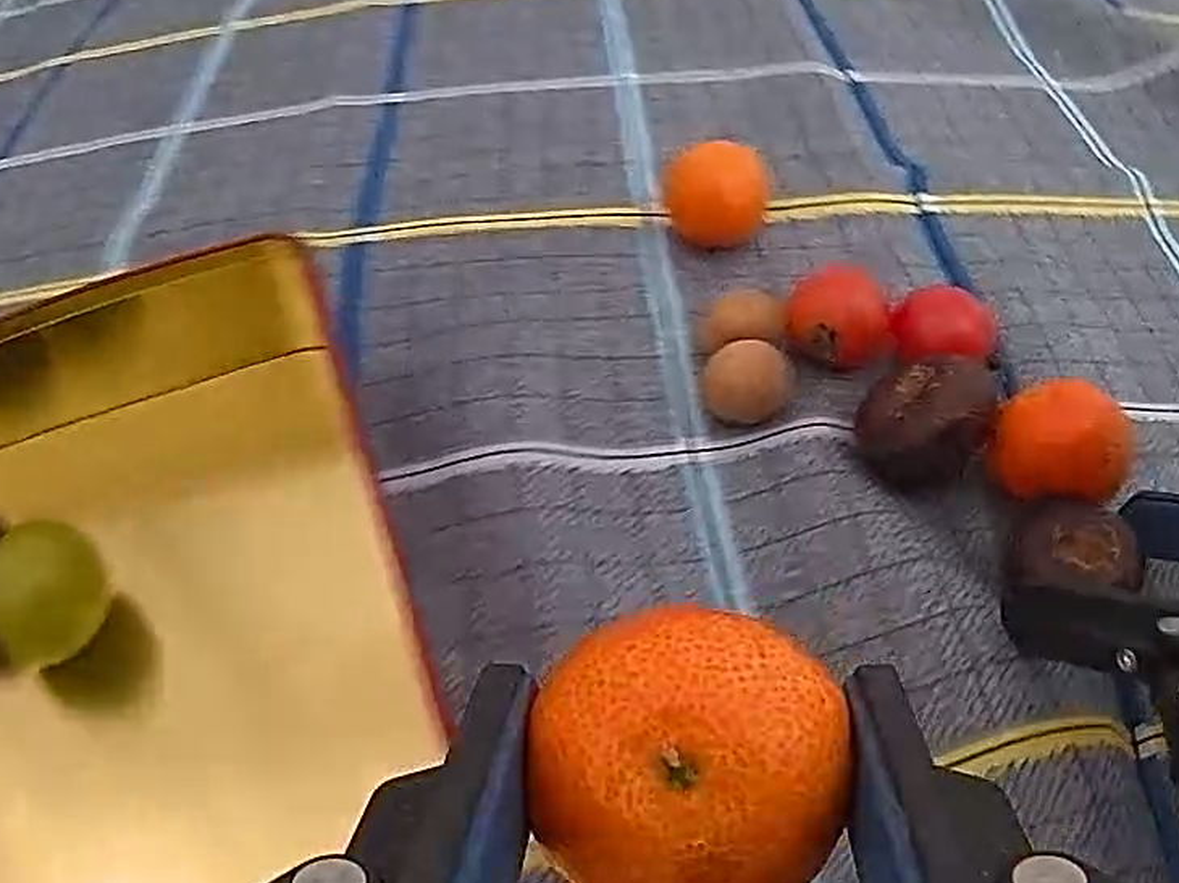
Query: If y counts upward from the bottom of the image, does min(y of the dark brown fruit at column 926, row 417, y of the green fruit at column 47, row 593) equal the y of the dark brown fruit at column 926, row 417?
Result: no
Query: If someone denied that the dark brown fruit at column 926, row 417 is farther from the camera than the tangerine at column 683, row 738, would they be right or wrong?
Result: wrong
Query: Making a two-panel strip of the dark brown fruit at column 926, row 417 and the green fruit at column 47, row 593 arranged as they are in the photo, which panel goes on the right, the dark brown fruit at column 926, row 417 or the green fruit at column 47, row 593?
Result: the dark brown fruit
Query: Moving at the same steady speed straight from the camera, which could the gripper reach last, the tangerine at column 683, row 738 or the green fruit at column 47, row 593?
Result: the green fruit
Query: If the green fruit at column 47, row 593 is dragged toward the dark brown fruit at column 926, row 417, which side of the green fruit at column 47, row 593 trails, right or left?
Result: left
